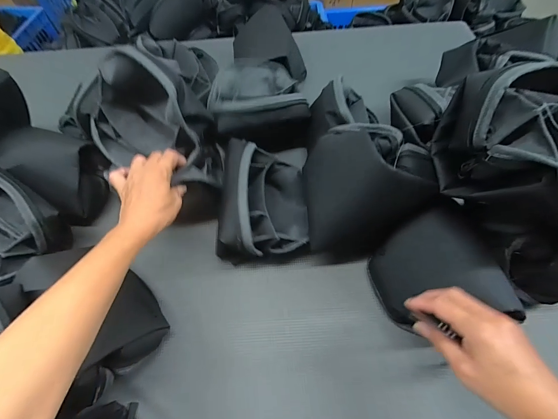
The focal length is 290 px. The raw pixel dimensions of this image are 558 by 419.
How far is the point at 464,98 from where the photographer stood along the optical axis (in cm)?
29.7

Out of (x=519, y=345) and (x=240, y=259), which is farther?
(x=240, y=259)

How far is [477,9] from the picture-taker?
1137mm

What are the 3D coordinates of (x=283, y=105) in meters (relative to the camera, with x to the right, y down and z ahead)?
(0.006, -0.168, 0.466)

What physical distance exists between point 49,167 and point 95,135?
9.9 cm

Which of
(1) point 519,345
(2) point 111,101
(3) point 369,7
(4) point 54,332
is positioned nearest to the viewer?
(4) point 54,332

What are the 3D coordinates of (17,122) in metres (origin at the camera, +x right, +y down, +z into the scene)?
(-0.460, -0.153, 0.484)

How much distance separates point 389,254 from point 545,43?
420 millimetres

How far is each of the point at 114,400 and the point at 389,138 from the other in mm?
452

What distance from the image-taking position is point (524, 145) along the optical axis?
0.879ft

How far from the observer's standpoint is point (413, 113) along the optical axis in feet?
1.29

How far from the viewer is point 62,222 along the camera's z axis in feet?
1.32

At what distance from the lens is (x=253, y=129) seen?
552 millimetres

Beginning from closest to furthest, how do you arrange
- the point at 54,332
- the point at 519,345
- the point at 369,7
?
the point at 54,332, the point at 519,345, the point at 369,7

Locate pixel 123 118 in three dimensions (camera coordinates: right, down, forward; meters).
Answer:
(-0.224, -0.131, 0.404)

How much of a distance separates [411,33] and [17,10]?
6.978ft

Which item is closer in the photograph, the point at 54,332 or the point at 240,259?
the point at 54,332

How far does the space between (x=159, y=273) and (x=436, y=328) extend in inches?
14.23

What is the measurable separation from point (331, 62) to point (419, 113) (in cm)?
73.8

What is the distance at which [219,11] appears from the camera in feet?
3.16

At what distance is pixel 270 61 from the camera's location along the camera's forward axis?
541mm

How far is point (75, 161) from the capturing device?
423 mm

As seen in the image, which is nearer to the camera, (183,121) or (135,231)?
(135,231)
